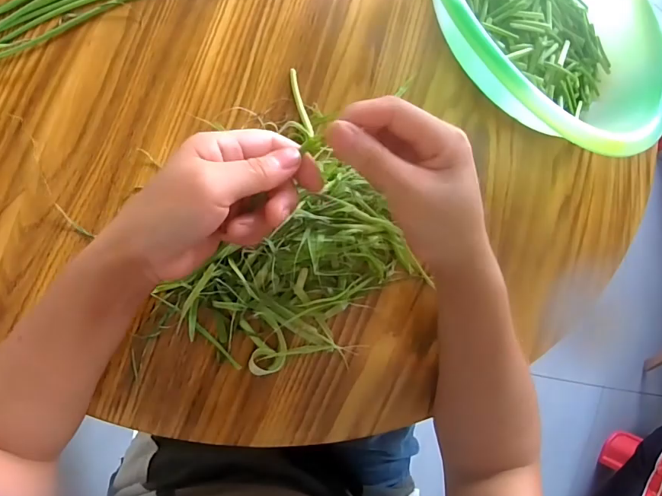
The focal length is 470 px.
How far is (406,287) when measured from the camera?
0.367m

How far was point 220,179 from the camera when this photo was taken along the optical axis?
233 millimetres

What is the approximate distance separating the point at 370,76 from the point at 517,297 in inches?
8.88

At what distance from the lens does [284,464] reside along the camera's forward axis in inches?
17.38

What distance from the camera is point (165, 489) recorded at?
0.417m

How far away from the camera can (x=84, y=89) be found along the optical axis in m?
0.327

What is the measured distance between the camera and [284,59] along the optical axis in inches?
14.35

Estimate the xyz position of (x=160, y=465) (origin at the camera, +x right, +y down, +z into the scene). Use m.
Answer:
(-0.169, 0.237, 0.438)

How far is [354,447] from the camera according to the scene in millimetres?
460

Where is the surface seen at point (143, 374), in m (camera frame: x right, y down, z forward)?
(-0.135, 0.097, 0.318)

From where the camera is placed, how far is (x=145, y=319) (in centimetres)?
31.9

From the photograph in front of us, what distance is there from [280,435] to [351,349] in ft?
0.278

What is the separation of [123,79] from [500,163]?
0.334 metres

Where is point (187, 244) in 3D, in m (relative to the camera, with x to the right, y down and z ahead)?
(-0.074, -0.002, 0.234)

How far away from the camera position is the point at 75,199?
0.317m
